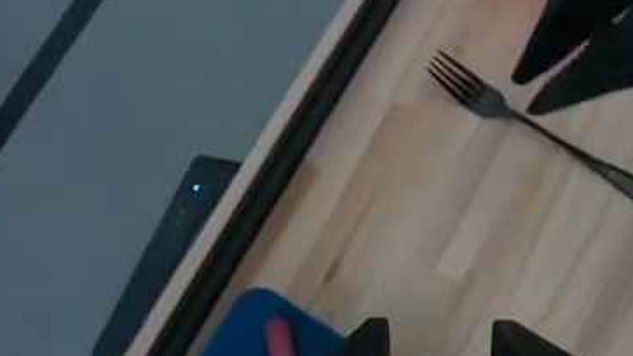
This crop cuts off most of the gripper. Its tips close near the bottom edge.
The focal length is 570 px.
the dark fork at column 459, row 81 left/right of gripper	right
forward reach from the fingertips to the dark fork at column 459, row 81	15 in
